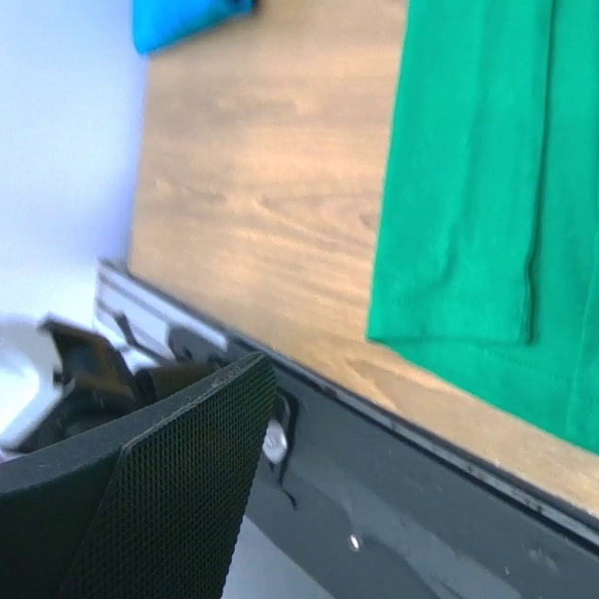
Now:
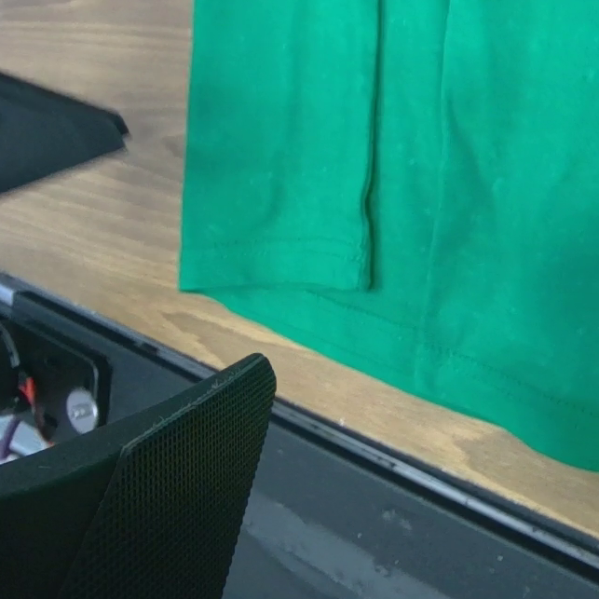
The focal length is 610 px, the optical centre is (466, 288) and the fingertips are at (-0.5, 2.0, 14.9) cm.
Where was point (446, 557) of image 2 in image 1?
out of view
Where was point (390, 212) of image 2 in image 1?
[550, 276]
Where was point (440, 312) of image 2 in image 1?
[591, 364]
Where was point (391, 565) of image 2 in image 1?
out of view
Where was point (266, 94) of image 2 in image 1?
[448, 178]
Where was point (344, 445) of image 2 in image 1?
[495, 486]
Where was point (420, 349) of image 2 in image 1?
[573, 398]
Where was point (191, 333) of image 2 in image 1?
[368, 379]
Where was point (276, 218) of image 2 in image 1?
[450, 280]
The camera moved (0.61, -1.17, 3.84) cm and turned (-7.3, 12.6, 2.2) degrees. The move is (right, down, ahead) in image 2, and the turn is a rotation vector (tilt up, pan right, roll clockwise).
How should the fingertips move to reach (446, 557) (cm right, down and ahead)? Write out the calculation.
Match in image 1: out of view, so can't triangulate
Depth ≈ 26.9 cm
Right of the camera = (x − centre x) × depth / focal length = (446 − 466) × 26.9 / 610 = -0.9 cm
Down from the camera = (y − centre y) × depth / focal length = (557 − 288) × 26.9 / 610 = 11.9 cm
Offset = (right, down, depth) − fingertips = (-0.9, 11.9, 26.9) − (-0.5, 2.0, 14.9) = (-0.4, 9.9, 12.0) cm
Between the fingers? no
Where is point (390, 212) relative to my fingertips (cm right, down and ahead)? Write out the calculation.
Match in image 1: (550, 276)
Lens distortion: small
Without the rotation = (550, 276) rotated by (7.3, -12.6, -2.2) degrees = (413, 197)
Disparity in x = 413 − 390 = 23 px
Pixels from centre = 413 − 466 = -53 px
Depth = (focal length × move right − pixels from centre × move ahead) / disparity = (610 × 0.61 − (-53) × 3.84) / 23 = (372.1 − (-203.52)) / 23 = 575.62 / 23 = 25.0 cm
Right of the camera = (x − centre x) × depth / focal length = (390 − 466) × 25.0 / 610 = -3.1 cm
Down from the camera = (y − centre y) × depth / focal length = (212 − 288) × 25.0 / 610 = -3.1 cm
Offset = (right, down, depth) − fingertips = (-3.1, -3.1, 25.0) − (-0.5, 2.0, 14.9) = (-2.6, -5.1, 10.1) cm
Between the fingers? no
